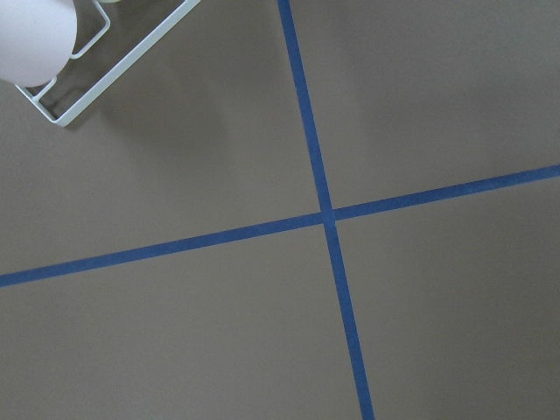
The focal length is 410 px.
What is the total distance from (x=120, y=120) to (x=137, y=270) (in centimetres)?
12.8

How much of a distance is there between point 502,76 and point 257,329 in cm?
29.4

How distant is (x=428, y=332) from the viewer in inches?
13.23

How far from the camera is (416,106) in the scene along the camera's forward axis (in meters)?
0.340

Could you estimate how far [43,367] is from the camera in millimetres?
340

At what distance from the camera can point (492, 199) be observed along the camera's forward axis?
33.7cm

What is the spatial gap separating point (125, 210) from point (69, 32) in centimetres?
14.2

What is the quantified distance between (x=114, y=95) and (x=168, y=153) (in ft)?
0.222

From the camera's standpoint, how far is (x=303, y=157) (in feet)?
1.117

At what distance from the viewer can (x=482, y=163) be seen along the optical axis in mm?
338

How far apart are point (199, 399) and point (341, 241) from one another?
17.7 cm

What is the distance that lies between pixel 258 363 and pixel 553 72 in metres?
0.347

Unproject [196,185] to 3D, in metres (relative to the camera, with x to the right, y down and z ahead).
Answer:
(-0.070, -0.023, 0.341)

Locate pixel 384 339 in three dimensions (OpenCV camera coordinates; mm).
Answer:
(86, 105, 336)

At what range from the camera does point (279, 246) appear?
0.339 meters

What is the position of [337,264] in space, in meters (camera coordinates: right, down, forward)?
(0.047, 0.043, 0.338)

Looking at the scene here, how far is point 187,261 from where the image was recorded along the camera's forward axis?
340mm

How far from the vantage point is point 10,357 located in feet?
1.118
